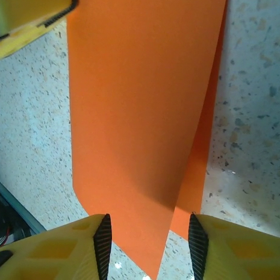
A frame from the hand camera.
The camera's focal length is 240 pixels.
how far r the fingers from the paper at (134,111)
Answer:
approximately 0.057 meters
